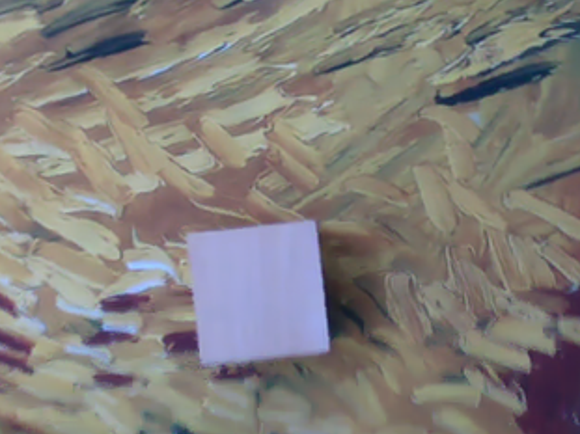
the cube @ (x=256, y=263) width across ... 0.060 m.
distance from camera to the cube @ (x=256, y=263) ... 0.398 m.
